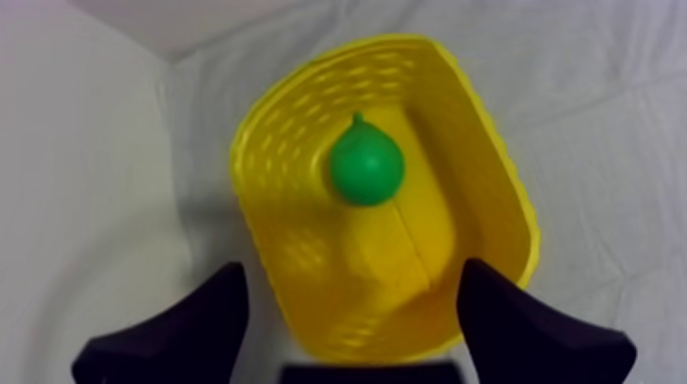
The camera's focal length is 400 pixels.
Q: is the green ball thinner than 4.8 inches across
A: yes
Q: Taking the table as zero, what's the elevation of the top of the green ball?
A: about 1.5 inches
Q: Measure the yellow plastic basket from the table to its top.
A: about 4.6 inches
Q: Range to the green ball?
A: about 14.2 inches
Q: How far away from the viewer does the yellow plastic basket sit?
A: about 14.8 inches
